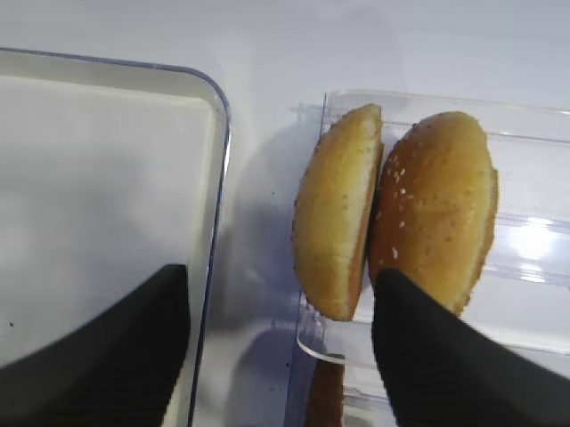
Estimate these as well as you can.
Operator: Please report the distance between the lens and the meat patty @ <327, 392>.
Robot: Close to 18.2 centimetres.
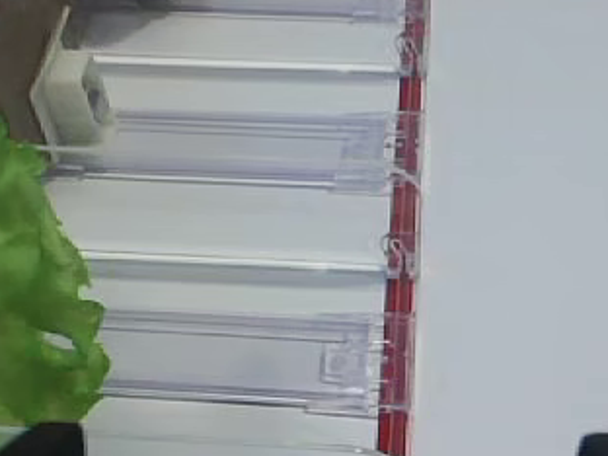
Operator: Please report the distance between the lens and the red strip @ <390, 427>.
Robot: Close to 31.8 centimetres.
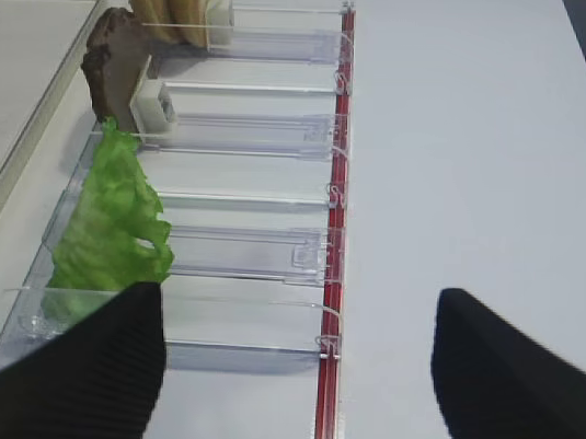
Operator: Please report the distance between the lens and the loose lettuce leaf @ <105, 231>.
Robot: Close to 28.6 centimetres.
